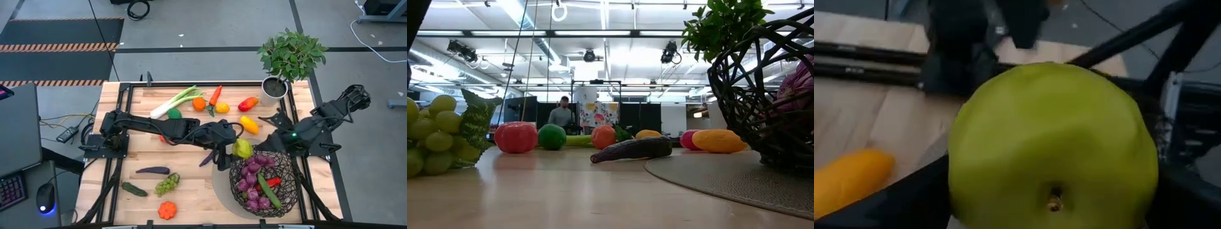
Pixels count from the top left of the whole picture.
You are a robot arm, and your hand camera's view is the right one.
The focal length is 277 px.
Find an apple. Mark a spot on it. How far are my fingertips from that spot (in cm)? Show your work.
Where the fingertips would meet: pixel (1050, 171), depth ≈ 11.0 cm
Apple: pixel (1053, 159), depth ≈ 7.6 cm
Ahead = object depth − fingertip depth = 7.6 − 11.0 = -3.4 cm
Right of the fingertips ≈ -0.2 cm
Down from the fingertips ≈ -0.9 cm
Total distance = √(ahead² + right² + down²) = √((-3.4)² + (-0.2)² + (-0.9)²) = 3.5 cm
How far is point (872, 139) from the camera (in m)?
0.421
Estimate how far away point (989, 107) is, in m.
0.085
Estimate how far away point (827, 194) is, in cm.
31.6
